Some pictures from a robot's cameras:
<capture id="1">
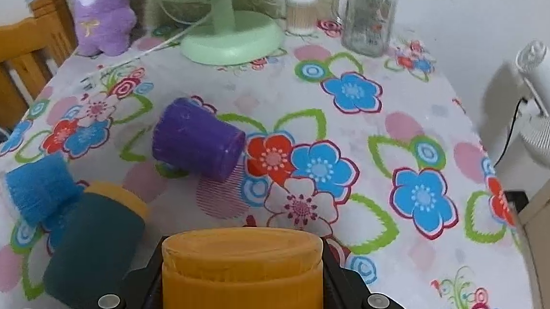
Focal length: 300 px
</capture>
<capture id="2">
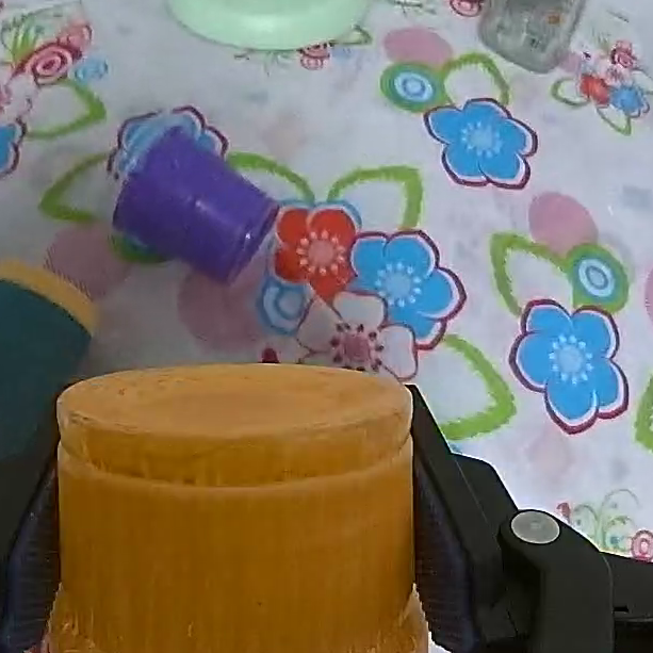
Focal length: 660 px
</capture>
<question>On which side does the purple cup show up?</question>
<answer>Left</answer>
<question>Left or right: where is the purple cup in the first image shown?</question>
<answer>Left</answer>
